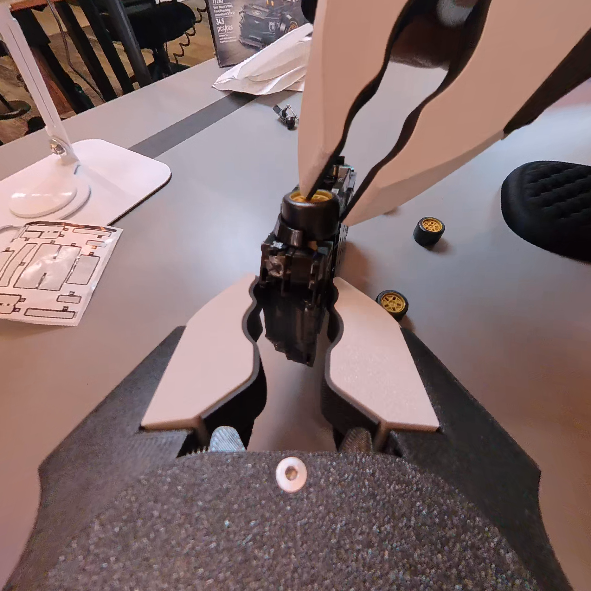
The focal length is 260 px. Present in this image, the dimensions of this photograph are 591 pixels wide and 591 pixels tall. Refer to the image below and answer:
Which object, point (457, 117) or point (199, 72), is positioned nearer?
point (457, 117)

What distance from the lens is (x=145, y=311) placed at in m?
0.208

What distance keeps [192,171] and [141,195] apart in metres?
0.066

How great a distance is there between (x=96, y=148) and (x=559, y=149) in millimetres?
588

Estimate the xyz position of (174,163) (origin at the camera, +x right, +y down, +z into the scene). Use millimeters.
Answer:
(-151, -165, 321)

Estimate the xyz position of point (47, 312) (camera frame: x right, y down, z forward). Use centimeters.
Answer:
(-19.6, 1.4, 20.2)

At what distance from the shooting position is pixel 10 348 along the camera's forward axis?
0.632 feet

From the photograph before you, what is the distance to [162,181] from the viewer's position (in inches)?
11.65

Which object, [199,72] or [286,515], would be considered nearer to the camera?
[286,515]

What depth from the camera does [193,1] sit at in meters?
3.160

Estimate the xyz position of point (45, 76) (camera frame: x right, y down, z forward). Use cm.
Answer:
(-144.5, -125.7, 149.1)

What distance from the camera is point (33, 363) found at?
0.186 meters

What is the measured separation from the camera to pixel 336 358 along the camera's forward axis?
0.079 meters

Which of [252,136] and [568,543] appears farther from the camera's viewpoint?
[252,136]

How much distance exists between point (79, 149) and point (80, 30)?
5.602ft

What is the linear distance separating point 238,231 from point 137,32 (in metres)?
2.268

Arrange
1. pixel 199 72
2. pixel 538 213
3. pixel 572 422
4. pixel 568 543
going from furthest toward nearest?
pixel 199 72 → pixel 538 213 → pixel 572 422 → pixel 568 543

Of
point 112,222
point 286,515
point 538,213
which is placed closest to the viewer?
point 286,515

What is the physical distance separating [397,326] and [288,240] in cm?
5.2

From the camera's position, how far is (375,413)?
0.064m

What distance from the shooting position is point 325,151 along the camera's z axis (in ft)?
0.288

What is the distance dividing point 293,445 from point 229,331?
0.106 metres

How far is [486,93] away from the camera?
0.249 ft
